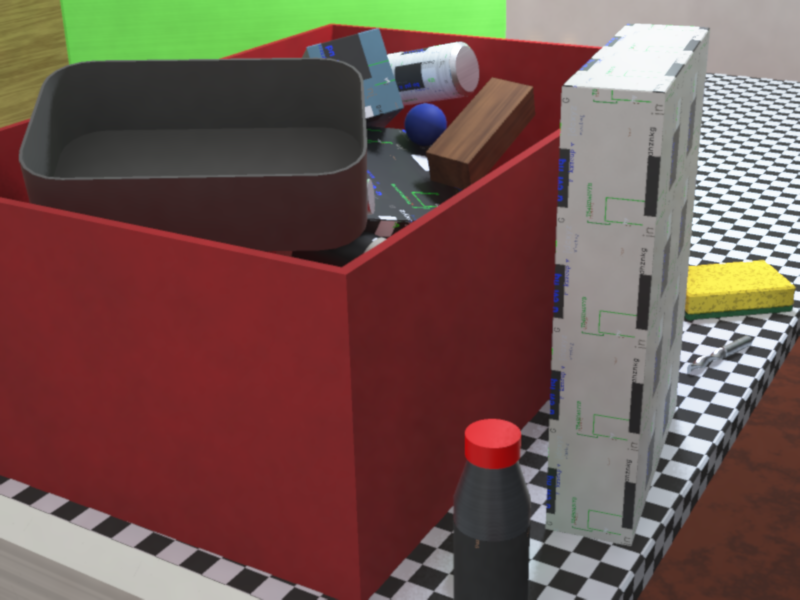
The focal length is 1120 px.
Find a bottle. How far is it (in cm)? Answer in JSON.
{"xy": [491, 516], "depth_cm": 60.2}
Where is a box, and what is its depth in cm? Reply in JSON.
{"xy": [621, 272], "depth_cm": 66.0}
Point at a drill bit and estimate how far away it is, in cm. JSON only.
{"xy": [721, 353], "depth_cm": 96.6}
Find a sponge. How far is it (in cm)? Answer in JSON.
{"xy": [736, 290], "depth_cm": 103.7}
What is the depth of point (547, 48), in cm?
112.5
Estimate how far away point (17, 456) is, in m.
0.808
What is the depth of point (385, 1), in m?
1.346
